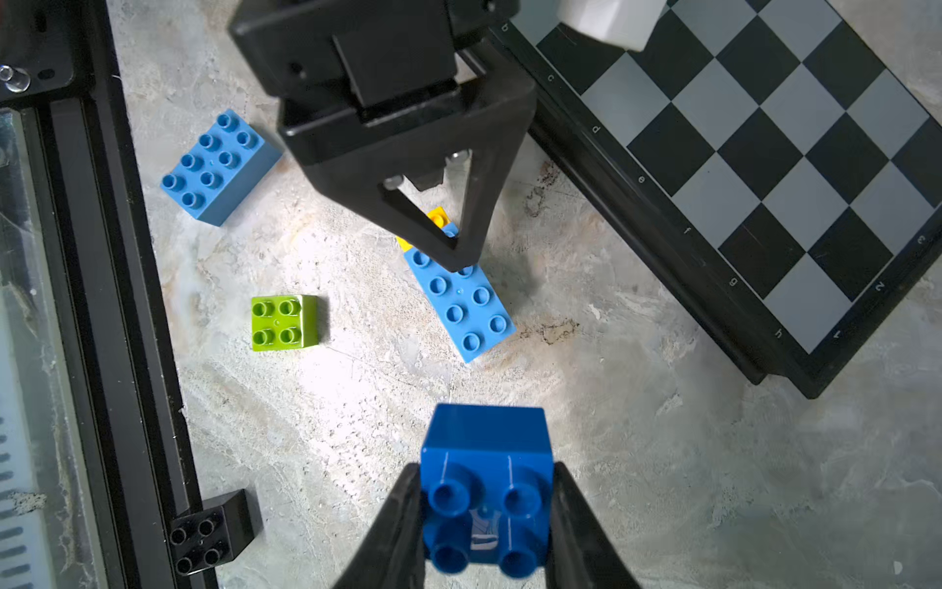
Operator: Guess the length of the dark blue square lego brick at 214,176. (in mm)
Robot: 62
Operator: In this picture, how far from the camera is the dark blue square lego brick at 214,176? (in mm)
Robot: 203
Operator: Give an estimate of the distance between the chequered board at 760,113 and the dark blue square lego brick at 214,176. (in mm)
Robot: 337
